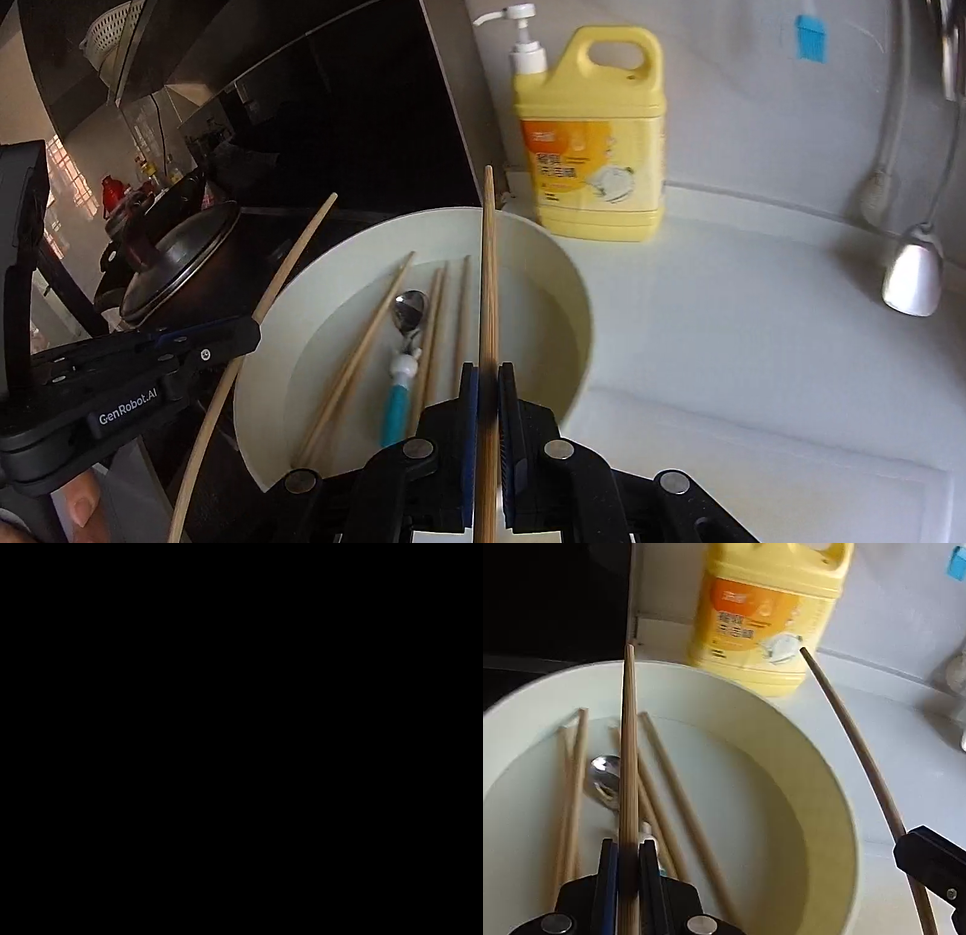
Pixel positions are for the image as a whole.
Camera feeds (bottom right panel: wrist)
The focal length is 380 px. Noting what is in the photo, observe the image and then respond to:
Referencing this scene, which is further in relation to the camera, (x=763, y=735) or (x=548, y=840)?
(x=763, y=735)

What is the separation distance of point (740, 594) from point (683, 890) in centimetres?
29.4

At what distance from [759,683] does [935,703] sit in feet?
1.03

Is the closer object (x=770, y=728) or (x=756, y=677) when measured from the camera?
(x=770, y=728)

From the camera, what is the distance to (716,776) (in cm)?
31.8

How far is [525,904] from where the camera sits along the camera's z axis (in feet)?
0.67

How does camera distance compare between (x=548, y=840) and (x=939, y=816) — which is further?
(x=939, y=816)

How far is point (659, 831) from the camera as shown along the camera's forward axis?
0.27 metres

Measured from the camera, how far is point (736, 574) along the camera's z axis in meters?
0.32

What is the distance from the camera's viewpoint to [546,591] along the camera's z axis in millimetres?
324

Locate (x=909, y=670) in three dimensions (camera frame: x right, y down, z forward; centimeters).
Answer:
(27.6, -9.8, 50.4)

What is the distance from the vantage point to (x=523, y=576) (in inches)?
12.14

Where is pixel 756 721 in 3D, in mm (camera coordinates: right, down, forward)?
(28, -14, 324)

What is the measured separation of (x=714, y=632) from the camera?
363 mm

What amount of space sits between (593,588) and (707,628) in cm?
11.7

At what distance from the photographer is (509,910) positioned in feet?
0.65

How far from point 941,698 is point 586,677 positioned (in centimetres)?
50.6

